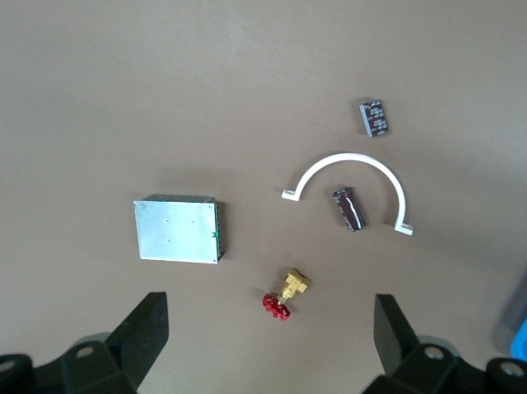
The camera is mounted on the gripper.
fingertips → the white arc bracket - 36 cm.
